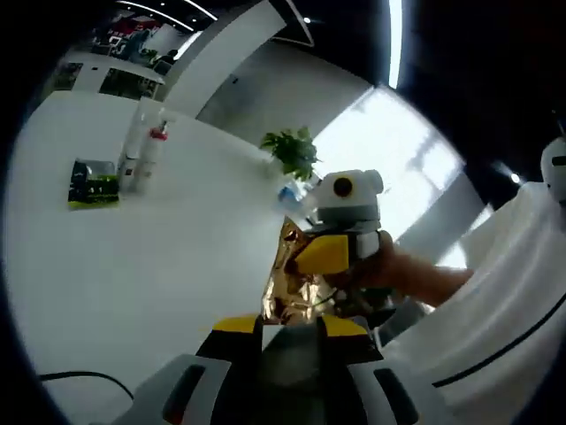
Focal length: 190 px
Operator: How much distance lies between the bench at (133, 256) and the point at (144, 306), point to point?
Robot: approx. 8.5 cm
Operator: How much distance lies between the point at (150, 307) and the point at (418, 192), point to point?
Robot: approx. 270.3 cm
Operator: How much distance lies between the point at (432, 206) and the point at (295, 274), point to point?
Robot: approx. 268.2 cm
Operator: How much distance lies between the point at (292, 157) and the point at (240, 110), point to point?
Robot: approx. 229.4 cm
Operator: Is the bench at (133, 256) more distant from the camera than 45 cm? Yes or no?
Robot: no
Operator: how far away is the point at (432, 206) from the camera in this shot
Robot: approx. 199.8 cm
